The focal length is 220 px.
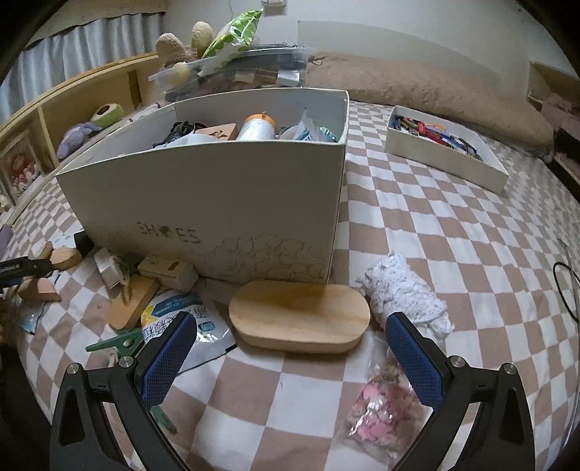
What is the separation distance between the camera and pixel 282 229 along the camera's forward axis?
0.12 metres

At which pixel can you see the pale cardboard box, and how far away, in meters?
(217, 202), 0.117 meters

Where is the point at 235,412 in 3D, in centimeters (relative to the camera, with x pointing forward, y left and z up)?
(10.6, 3.4, -9.9)

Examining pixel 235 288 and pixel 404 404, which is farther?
pixel 235 288

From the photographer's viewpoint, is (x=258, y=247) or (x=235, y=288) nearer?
(x=258, y=247)

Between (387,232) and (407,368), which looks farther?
(387,232)

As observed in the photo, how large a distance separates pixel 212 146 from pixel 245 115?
10.86 inches

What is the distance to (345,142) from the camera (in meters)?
0.08

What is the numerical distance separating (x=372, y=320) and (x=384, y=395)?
0.187 feet

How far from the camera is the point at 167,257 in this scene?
16.8 centimetres

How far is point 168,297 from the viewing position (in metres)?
0.16

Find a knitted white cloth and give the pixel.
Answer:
[405, 294]

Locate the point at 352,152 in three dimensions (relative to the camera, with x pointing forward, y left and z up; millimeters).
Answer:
(355, -106, 170)

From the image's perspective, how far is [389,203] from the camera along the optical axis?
0.816ft

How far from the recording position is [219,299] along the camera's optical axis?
0.17 m

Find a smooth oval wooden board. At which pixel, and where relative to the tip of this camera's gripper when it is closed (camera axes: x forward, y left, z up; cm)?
[298,315], offset (0.6, -0.3, -0.4)

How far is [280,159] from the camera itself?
0.303 ft

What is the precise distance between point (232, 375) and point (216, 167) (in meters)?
0.12

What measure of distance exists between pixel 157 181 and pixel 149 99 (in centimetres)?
124.8

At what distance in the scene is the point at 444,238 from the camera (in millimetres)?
207
